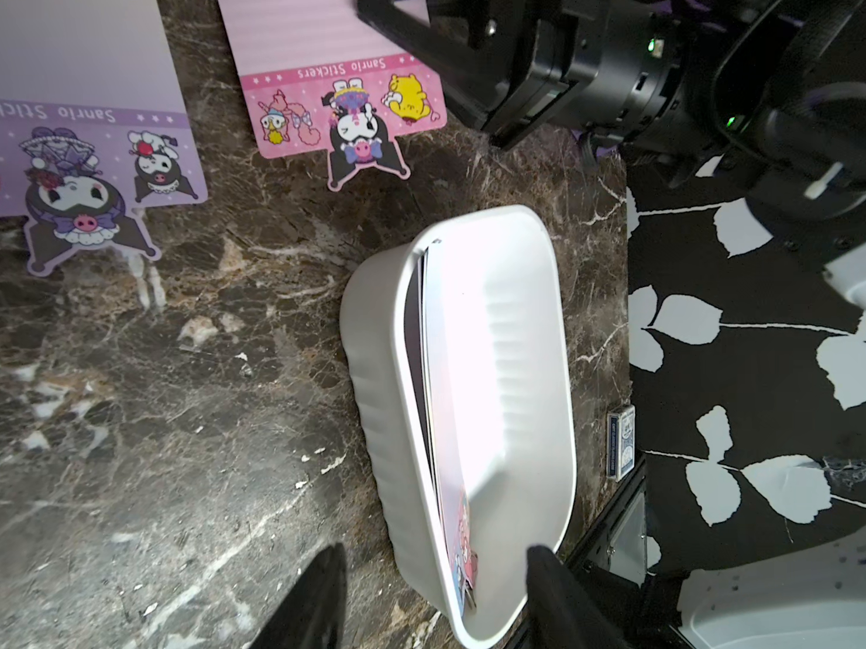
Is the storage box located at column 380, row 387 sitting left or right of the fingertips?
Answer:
Left
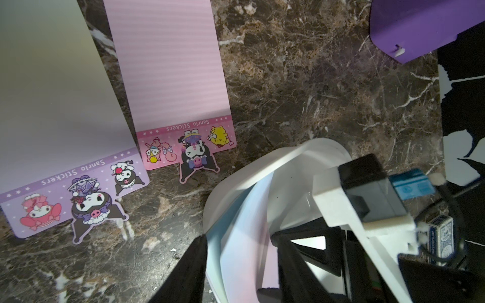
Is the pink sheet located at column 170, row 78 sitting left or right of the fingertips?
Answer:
Left
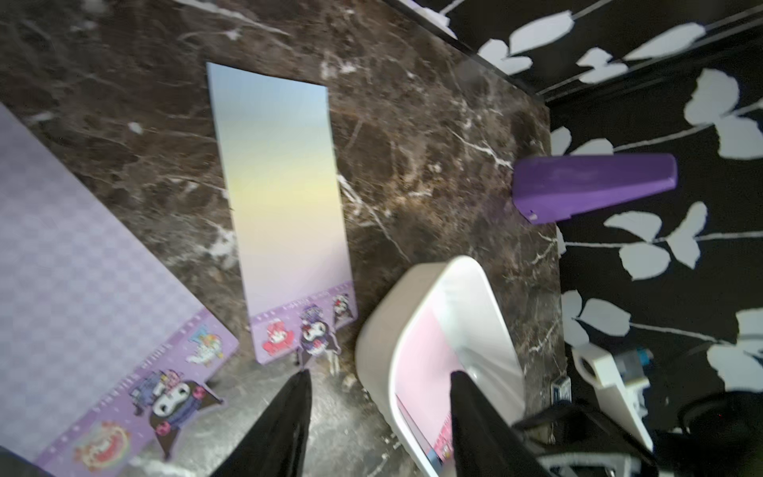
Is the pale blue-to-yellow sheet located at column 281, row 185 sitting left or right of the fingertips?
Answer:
Left
